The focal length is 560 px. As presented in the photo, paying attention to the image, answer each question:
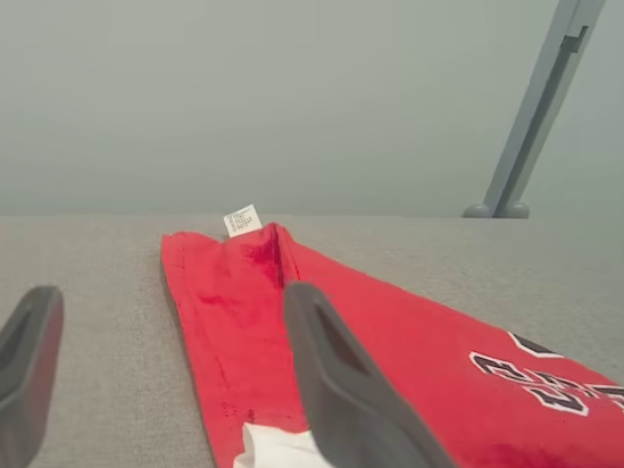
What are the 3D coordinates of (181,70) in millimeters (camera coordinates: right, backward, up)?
(-164, -703, 207)

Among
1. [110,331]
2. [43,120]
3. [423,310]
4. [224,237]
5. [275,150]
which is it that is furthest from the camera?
[275,150]

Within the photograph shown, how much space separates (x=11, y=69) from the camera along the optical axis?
0.63 meters

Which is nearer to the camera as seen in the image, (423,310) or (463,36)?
(423,310)

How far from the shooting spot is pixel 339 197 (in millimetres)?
869

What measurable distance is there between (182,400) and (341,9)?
0.59m

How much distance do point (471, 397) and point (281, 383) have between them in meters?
0.09

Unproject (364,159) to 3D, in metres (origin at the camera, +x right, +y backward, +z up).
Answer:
(0.071, -0.849, 0.106)

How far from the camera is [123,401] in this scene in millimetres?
267

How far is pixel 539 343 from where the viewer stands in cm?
38.4

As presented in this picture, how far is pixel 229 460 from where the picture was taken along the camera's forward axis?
244 mm

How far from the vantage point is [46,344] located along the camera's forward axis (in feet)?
0.27

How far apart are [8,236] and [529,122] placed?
2.496 ft

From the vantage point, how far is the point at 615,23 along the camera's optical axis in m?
0.86

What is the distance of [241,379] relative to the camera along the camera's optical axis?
286mm

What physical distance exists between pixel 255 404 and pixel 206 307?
0.08 meters

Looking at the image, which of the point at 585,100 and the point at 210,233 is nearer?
the point at 210,233

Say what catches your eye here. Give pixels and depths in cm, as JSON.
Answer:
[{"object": "jersey", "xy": [479, 440], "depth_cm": 26.5}]
